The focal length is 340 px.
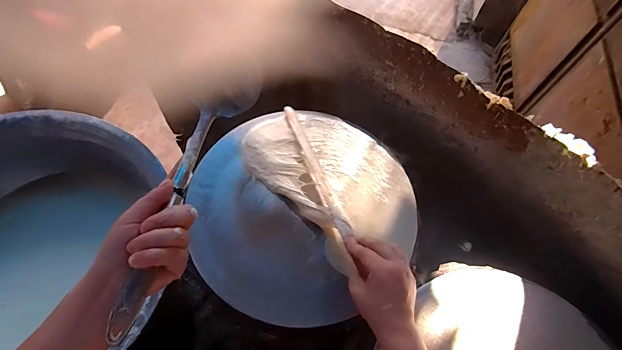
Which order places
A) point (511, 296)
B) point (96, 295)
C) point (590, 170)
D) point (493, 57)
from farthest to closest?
point (493, 57) → point (511, 296) → point (590, 170) → point (96, 295)

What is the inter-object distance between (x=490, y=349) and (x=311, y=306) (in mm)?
279

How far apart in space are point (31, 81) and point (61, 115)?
51.92 inches

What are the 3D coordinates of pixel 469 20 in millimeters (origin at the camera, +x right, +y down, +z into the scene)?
(1071, -1047, 2331)

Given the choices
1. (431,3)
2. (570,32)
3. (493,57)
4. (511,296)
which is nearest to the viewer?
(511,296)

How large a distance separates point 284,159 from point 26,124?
0.591 meters

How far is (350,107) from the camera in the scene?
3.080 ft

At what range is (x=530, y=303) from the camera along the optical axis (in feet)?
1.710

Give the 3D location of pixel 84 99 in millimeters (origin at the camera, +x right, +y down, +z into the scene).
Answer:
(-1158, -388, 1764)

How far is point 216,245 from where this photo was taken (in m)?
0.535

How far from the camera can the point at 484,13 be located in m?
2.164

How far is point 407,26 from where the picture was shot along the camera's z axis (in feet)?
7.603

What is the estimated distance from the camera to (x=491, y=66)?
7.042ft

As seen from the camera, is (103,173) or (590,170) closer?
(590,170)

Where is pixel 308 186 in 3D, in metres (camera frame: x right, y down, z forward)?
(-0.005, 0.019, 0.575)

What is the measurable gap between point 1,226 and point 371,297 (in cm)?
86.2

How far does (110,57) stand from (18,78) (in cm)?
46.0

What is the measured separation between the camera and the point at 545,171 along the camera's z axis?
56.7 cm

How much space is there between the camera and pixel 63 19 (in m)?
1.602

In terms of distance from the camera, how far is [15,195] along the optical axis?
0.811m

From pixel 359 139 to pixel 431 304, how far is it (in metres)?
0.307

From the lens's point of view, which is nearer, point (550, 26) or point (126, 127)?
point (550, 26)

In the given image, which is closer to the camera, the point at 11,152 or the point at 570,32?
the point at 11,152
